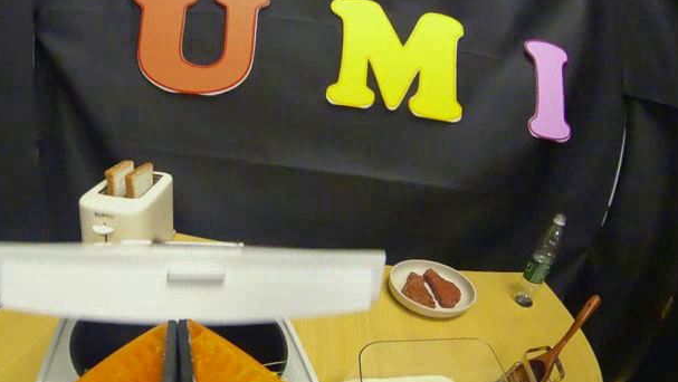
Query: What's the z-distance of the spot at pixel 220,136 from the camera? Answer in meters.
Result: 0.713
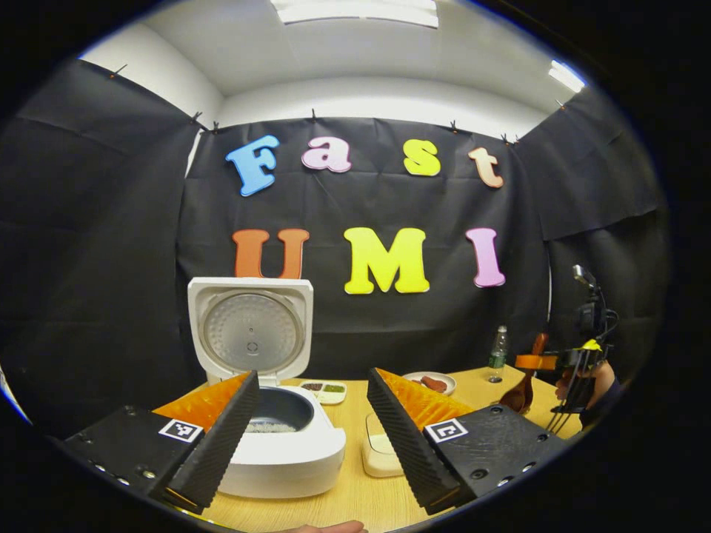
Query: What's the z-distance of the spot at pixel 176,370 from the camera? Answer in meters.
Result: 0.636
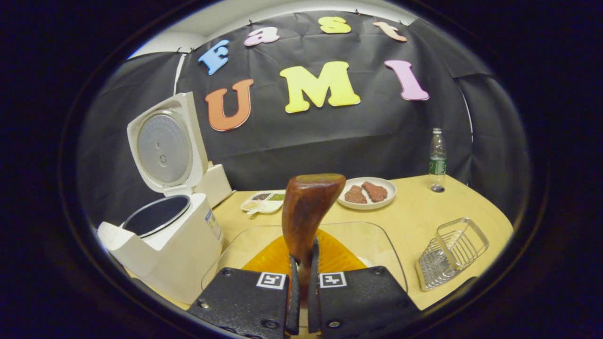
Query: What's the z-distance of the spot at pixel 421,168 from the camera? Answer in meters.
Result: 0.621
